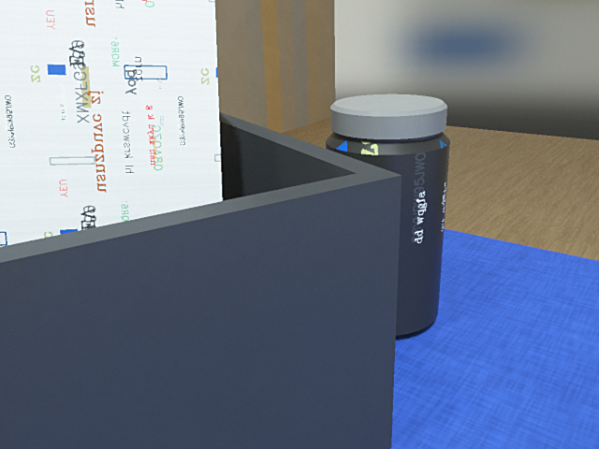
depth of the spot at pixel (394, 166) The depth is 0.261 m.
depth of the spot at pixel (159, 303) The depth is 0.153 m.
depth of the spot at pixel (172, 167) The depth is 0.204 m.
depth of the spot at pixel (577, 202) The depth is 2.754 m.
depth of the spot at pixel (581, 175) The depth is 3.181 m.
depth of the spot at pixel (339, 380) The depth is 0.200 m.
How far off is the spot at pixel (120, 104) from whoever took this picture? Estimated at 0.196 m.
I want to know how far the spot at pixel (581, 175) is from the spot at pixel (394, 166). Roughly 3.348 m.
